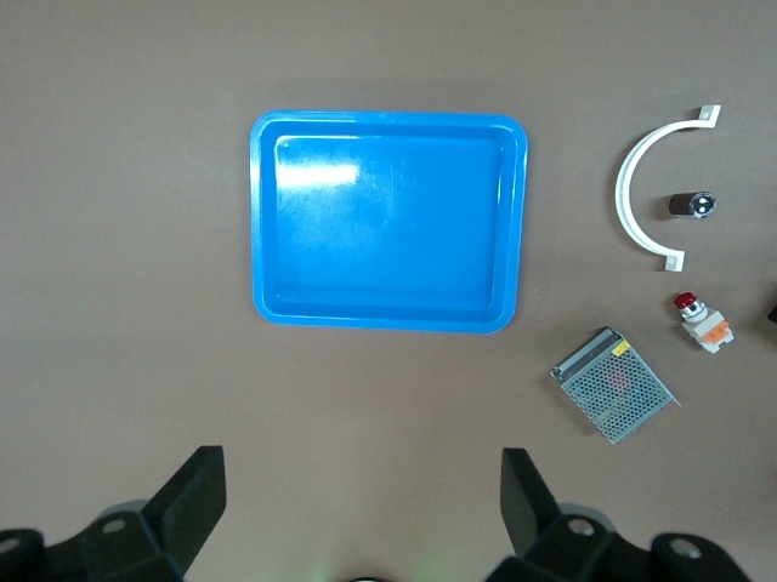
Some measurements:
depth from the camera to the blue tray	60.5 cm
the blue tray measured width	33.2 cm
